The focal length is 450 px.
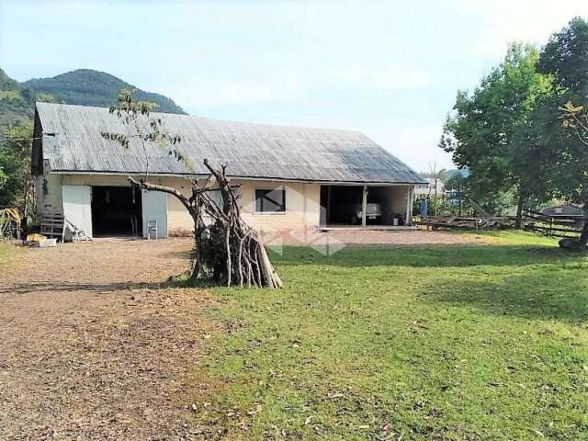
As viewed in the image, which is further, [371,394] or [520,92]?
[520,92]

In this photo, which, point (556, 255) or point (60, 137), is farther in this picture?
point (60, 137)

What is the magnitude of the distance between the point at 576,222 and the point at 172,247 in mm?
17530

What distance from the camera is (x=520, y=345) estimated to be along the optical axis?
5445 millimetres

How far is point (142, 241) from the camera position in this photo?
1697 centimetres

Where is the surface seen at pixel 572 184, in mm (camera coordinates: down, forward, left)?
(-1074, 13312, -8256)

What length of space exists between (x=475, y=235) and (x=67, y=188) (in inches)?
674

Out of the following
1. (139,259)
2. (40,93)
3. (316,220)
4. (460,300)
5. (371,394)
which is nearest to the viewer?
(371,394)

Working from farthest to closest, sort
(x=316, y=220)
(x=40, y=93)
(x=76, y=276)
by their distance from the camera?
(x=40, y=93), (x=316, y=220), (x=76, y=276)

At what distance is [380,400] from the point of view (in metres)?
4.08

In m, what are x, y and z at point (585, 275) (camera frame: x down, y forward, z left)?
(1.21, 9.98, -6.47)

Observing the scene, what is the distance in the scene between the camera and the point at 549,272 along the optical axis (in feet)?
34.3

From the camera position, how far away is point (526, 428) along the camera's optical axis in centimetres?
360

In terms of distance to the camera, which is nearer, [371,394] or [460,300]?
[371,394]

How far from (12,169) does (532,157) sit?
74.2 feet

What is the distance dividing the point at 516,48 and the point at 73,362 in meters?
26.7

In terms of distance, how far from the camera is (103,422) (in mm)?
3740

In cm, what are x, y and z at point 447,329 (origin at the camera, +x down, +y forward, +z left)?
(147, 607, -208)

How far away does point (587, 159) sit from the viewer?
12867mm

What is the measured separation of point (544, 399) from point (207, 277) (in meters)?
6.58

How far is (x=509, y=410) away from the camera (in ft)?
12.8

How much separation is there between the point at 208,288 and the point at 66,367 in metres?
3.87

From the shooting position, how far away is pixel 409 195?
23219 millimetres
